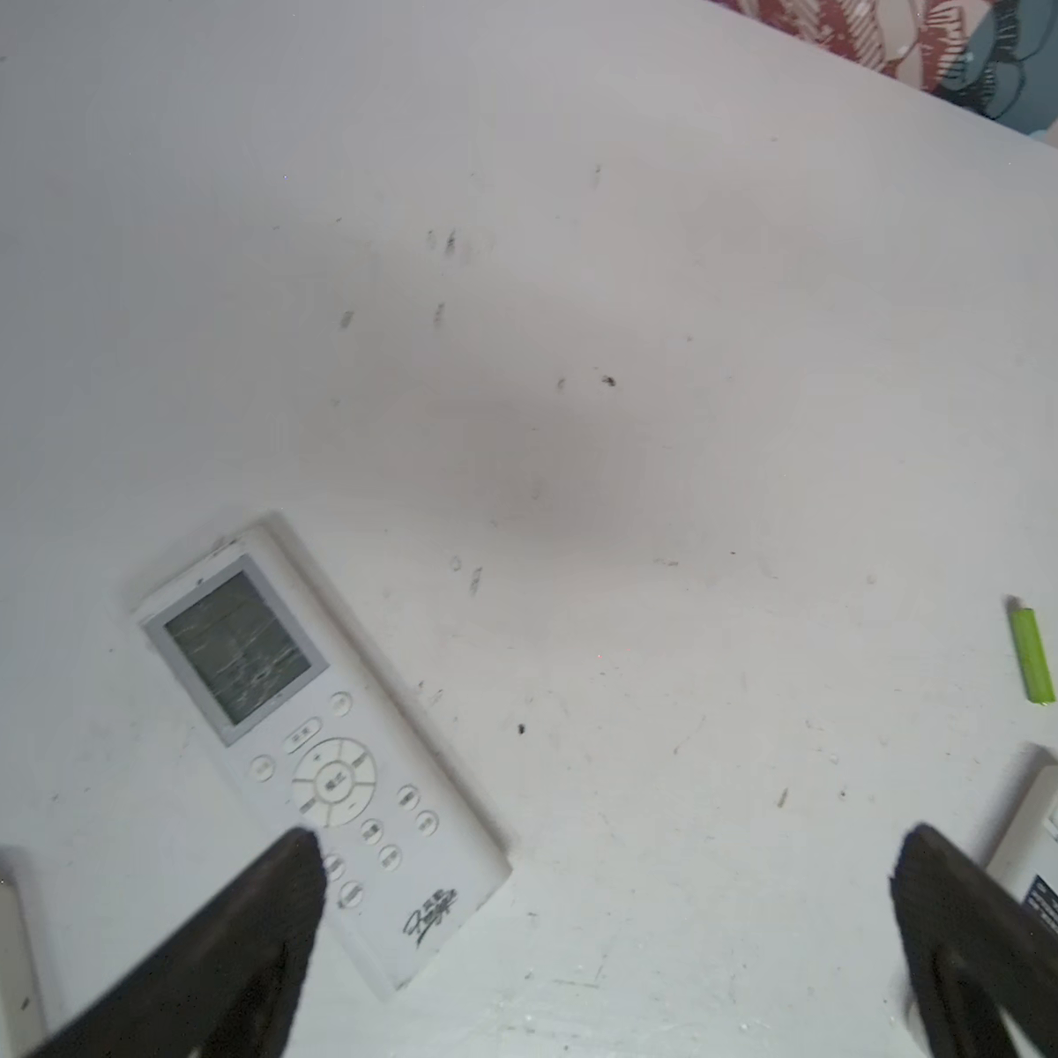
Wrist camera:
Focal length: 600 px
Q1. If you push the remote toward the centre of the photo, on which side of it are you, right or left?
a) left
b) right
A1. a

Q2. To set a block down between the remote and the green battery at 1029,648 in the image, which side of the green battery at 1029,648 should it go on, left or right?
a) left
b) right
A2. a

